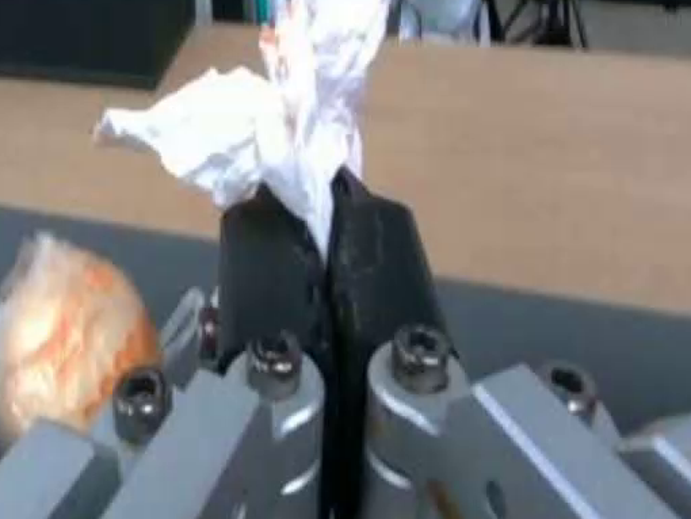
range to the crumpled white tissue wad located at (298, 95): 126 millimetres
distance from camera to point (68, 73): 548 millimetres
line length point (623, 342) to the crumpled white tissue wad located at (298, 95): 311 millimetres
point (14, 348) ↔ point (432, 395) distance: 246 millimetres
range to point (562, 426): 82 millimetres
farther from viewpoint point (623, 342) vs point (14, 348): point (623, 342)
nearer to lens (point (432, 395) / point (436, 136)): point (432, 395)
